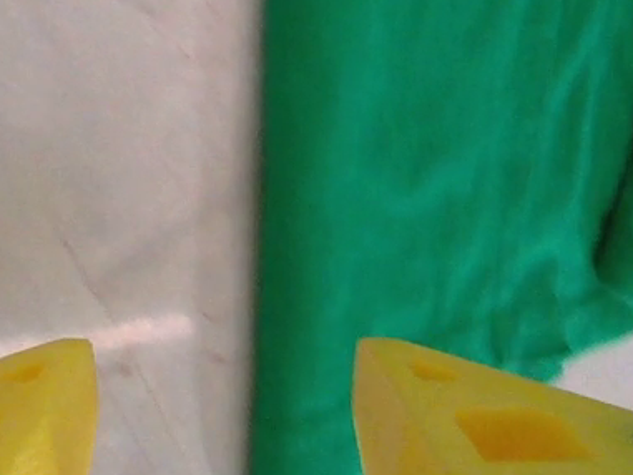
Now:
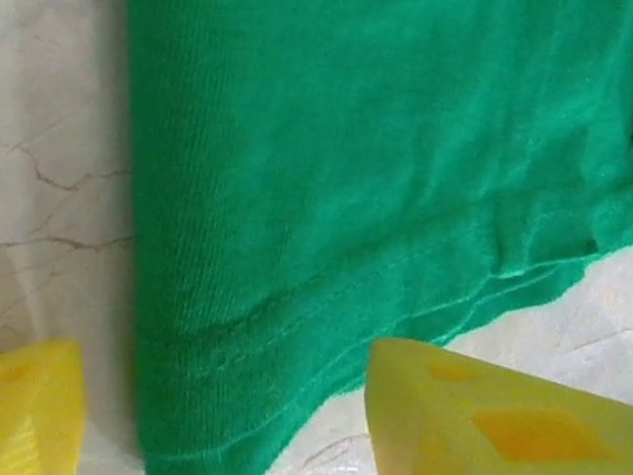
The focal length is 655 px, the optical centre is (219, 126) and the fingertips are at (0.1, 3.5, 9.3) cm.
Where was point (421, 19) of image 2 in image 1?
[437, 194]
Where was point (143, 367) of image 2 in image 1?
[262, 447]
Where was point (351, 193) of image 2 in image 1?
[394, 318]
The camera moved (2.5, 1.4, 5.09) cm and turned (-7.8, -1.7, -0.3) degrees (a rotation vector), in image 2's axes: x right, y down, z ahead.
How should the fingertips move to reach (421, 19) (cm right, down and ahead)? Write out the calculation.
Match in image 1: (437, 194)
Lens distortion: small
With the camera's turn undone = (437, 194) rotated by (7.8, 1.7, 0.3) degrees = (458, 106)
Disparity in y = 106 - 19 = 87 px
Pixels from centre = 106 - 126 = -20 px
Depth = (focal length * move down - pixels from centre * move ahead) / disparity = (655 * 1.4 - (-20) * 5.09) / 87 = (917 - (-101.8)) / 87 = 1018.8 / 87 = 11.7 cm
Right of the camera = (x - centre x) * depth / focal length = (421 - 219) * 11.7 / 655 = 3.6 cm
Down from the camera = (y - centre y) * depth / focal length = (19 - 126) * 11.7 / 655 = -1.9 cm
From the fingertips = (right, down, depth) - fingertips = (3.6, -1.9, 11.7) - (0.1, 3.5, 9.3) = (3.5, -5.4, 2.4) cm
Between the fingers? no
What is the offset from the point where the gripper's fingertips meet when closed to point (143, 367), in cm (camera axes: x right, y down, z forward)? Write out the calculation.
Match in image 1: (262, 447)
Lens distortion: small
With the camera's turn undone = (262, 447) rotated by (7.8, 1.7, 0.3) degrees = (277, 344)
Disparity in x = 277 - 143 = 134 px
Pixels from centre = 277 - 219 = 58 px
Depth = (focal length * move right - pixels from centre * move ahead) / disparity = (655 * 2.5 - 58 * 5.09) / 134 = (1637.5 - 295.22) / 134 = 1342.28 / 134 = 10.0 cm
Right of the camera = (x - centre x) * depth / focal length = (143 - 219) * 10.0 / 655 = -1.2 cm
Down from the camera = (y - centre y) * depth / focal length = (367 - 126) * 10.0 / 655 = 3.7 cm
From the fingertips = (right, down, depth) - fingertips = (-1.2, 3.7, 10.0) - (0.1, 3.5, 9.3) = (-1.3, 0.2, 0.7) cm
Between the fingers? maybe
